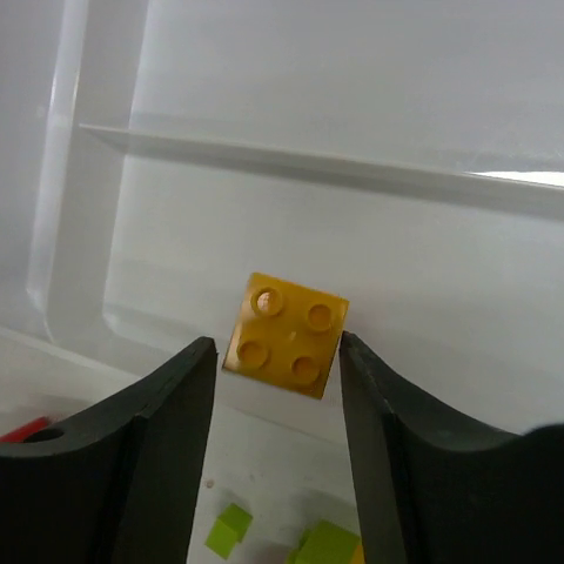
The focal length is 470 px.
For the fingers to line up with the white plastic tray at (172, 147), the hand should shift 5.0 centimetres to the left.
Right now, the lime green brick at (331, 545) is 10.5 centimetres from the gripper tips.
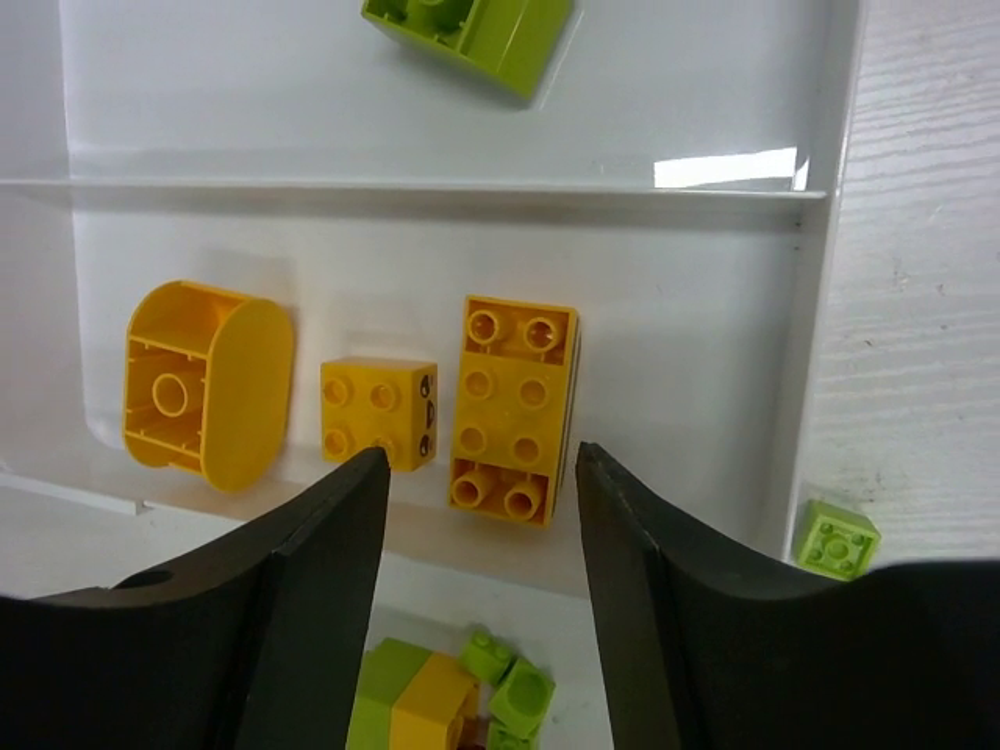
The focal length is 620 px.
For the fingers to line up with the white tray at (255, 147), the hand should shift 7.8 centimetres to the left.
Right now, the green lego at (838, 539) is 9.7 centimetres from the gripper tips.
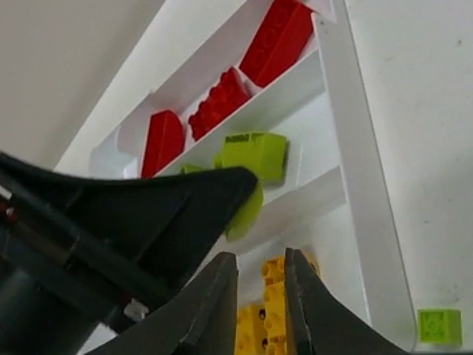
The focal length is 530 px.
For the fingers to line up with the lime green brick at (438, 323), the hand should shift 8.0 centimetres to the right.
